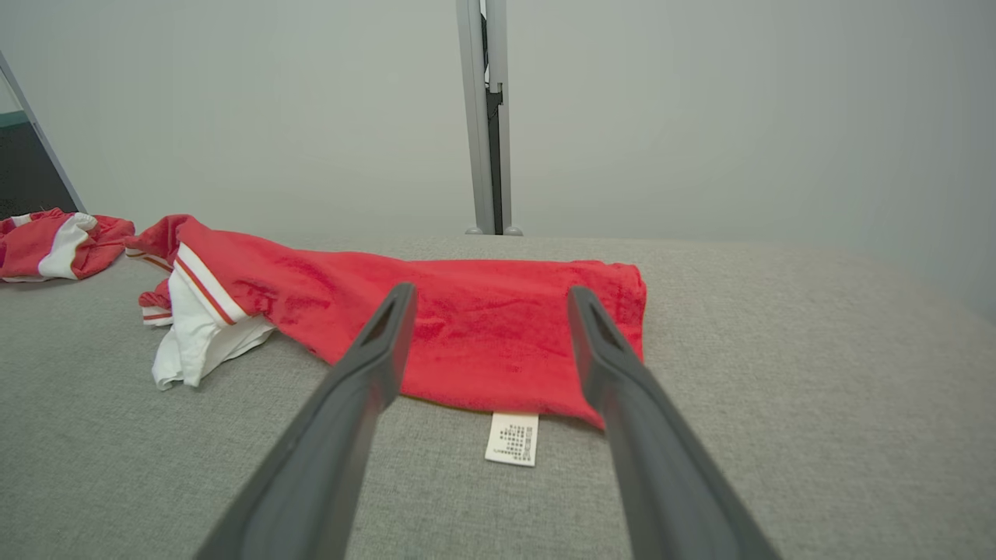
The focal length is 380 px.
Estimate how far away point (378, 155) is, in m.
0.72
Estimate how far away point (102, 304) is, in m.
0.35
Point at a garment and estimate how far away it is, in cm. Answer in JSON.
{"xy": [247, 286], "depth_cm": 26.2}
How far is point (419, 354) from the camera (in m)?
0.25
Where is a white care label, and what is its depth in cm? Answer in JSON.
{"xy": [510, 449], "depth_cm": 19.5}
